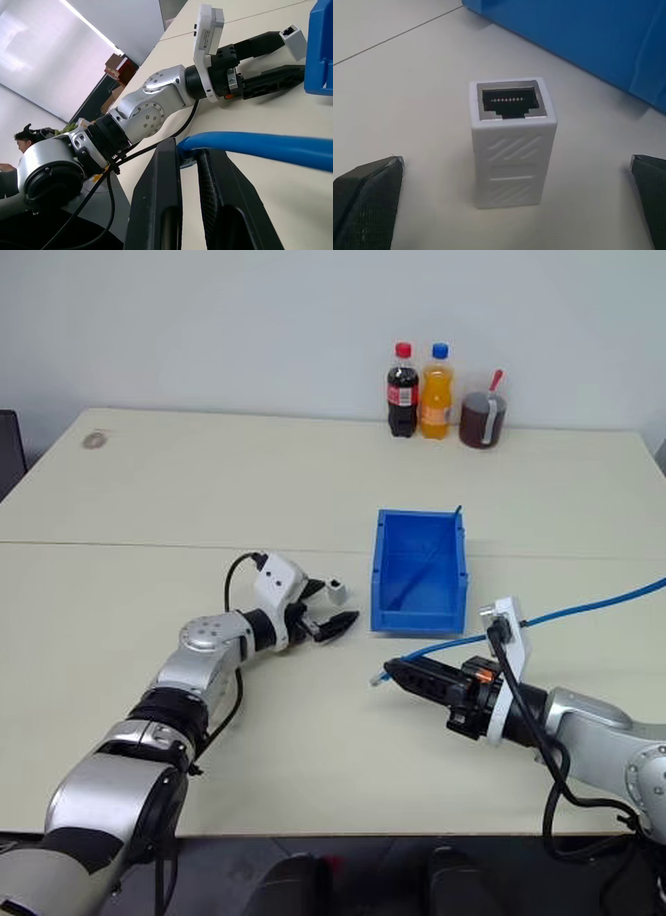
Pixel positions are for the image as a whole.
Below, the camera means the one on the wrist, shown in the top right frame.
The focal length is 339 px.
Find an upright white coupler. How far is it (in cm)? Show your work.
Position in the image: (511, 143)
Opposite edges: (473, 145), (553, 140)
Span in the image = sqrt((553 - 473)^2 + (145 - 140)^2) = 80 px
Physical span: about 1.9 cm
Distance from the camera = focal length * physical span / span in the image = 339 * 1.9 / 80 = 8.1 cm
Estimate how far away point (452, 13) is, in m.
0.18
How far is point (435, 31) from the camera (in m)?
0.17
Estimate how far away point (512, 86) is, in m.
0.09
